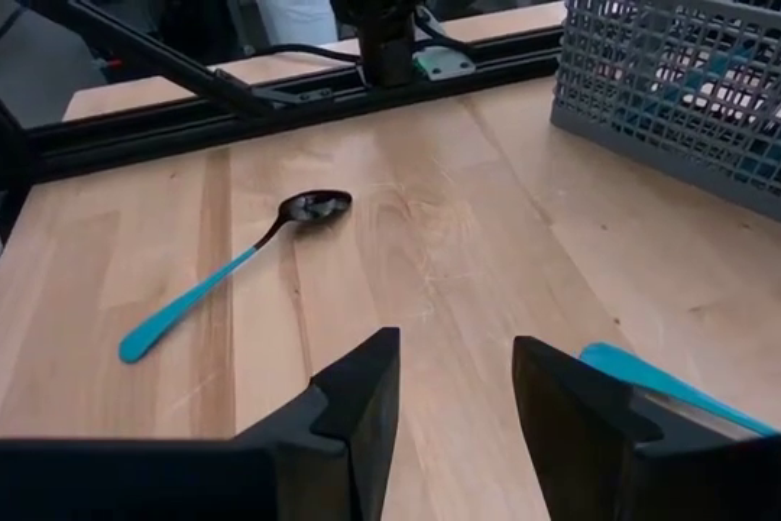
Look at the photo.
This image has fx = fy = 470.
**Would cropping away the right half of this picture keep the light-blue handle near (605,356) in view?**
no

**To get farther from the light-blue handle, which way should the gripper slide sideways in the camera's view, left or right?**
left

